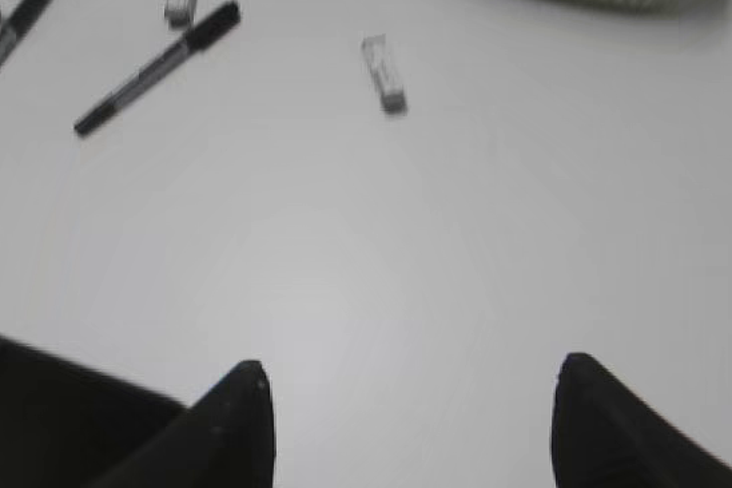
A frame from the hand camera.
How big is the sideways gap from the hand to the black pen at (x=225, y=18), and which way? Roughly is fine.
=> 0.12 meters left
wrist camera vertical offset from the gripper axis to the black pen at (x=225, y=18)
Roughly is fine.
=> 0.05 meters up
